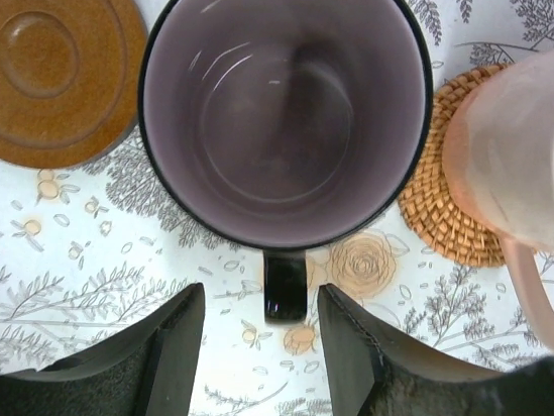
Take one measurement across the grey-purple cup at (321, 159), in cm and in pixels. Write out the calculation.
Physical span: about 8.1 cm
Edges: (150, 159), (417, 159)
Span in pixels = 417 - 150 = 267 px
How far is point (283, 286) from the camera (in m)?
0.140
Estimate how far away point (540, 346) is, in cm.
23.6
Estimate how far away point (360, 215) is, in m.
0.126
